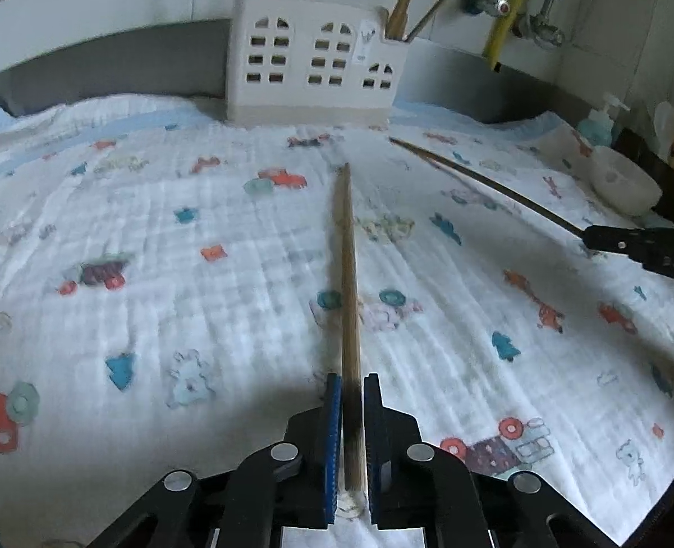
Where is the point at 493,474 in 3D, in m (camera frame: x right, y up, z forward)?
(0.061, -0.079, 0.110)

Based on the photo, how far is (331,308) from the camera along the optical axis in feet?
0.54

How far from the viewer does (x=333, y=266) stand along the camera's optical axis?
0.19 m

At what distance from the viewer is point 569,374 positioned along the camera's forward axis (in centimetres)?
15.2

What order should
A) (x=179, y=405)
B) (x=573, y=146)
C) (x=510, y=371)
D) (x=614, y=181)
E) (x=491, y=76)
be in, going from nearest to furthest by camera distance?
(x=179, y=405)
(x=510, y=371)
(x=614, y=181)
(x=573, y=146)
(x=491, y=76)

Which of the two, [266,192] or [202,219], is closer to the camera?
[202,219]

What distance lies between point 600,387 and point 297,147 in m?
0.29

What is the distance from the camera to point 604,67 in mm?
407

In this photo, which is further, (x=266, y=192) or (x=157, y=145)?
(x=157, y=145)

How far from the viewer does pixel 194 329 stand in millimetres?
144

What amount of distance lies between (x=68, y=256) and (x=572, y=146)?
624 millimetres

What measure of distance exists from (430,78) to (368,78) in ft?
0.57

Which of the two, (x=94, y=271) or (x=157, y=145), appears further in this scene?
(x=157, y=145)

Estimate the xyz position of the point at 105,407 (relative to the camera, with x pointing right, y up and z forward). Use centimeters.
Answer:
(-9.4, -5.1, 10.8)

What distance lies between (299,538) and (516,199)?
0.31m

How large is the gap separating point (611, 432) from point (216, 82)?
48.6cm

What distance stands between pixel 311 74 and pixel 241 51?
7.5 centimetres

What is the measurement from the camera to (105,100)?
0.29 m

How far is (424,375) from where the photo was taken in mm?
143

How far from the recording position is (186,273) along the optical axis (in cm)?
16.7

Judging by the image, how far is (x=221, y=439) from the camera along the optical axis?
0.364 ft

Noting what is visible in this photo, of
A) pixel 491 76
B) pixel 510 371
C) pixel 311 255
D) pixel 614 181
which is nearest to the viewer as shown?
pixel 510 371

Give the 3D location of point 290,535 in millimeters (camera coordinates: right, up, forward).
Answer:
(-16, -85, 89)
